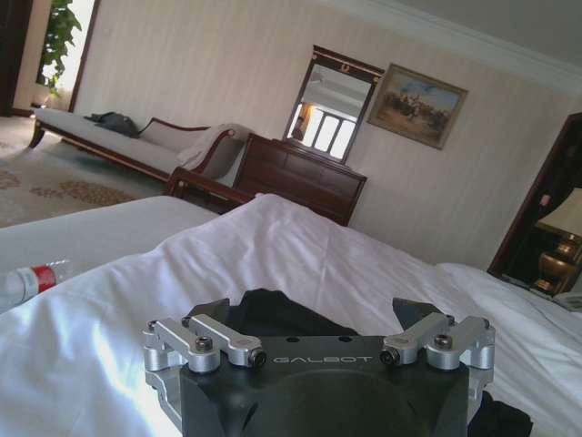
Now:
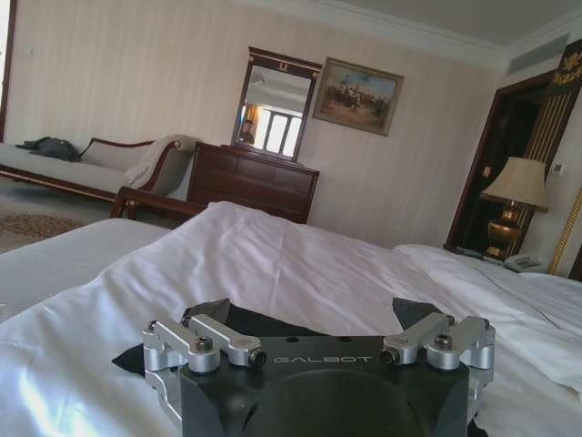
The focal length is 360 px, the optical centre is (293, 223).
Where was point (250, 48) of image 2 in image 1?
[315, 47]
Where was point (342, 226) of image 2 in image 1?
[381, 235]
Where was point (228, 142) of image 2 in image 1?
[280, 137]
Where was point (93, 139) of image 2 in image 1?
[153, 119]
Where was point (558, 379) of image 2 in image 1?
out of view
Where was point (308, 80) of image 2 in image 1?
[368, 84]
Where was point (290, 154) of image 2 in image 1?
[339, 156]
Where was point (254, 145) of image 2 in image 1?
[303, 142]
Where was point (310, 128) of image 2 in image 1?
[363, 133]
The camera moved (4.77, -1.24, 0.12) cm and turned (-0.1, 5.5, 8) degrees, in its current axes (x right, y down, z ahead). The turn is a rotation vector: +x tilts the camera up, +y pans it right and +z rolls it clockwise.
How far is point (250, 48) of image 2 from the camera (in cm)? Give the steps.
Same point in image 1: (315, 47)
Lens distortion: small
With the camera's turn undone = (315, 47) rotated by (0.1, -5.5, -8) degrees = (256, 47)
Shift in x = 256 - 250 = 6 px, too small to triangulate
Depth: about 343.2 cm
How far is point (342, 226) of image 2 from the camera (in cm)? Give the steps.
Same point in image 1: (381, 235)
Lens distortion: small
With the camera's turn undone = (381, 235) rotated by (0.1, -5.5, -8) degrees = (346, 224)
Shift in x = 346 - 342 = 4 px, too small to triangulate
Depth: about 383.4 cm
